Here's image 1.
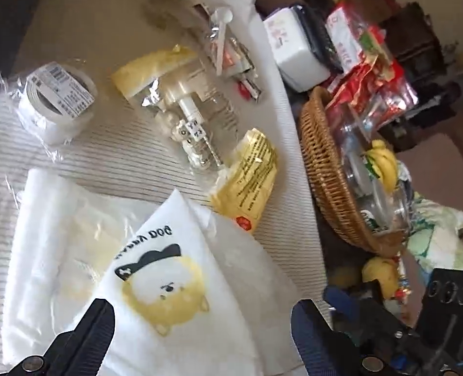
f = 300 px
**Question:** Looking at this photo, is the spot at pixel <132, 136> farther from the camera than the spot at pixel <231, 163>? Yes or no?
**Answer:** no

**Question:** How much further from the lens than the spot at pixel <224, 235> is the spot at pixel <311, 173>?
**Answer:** roughly 10.5 inches

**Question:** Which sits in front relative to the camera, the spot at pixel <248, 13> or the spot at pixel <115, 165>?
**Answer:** the spot at pixel <115, 165>

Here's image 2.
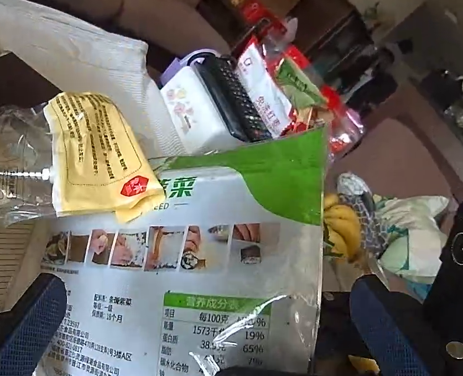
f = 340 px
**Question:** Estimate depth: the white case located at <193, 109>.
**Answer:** roughly 20.5 inches

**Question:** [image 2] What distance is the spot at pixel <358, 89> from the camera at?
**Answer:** roughly 106.7 inches

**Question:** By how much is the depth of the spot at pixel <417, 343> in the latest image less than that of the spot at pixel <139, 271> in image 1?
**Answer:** 3.5 inches

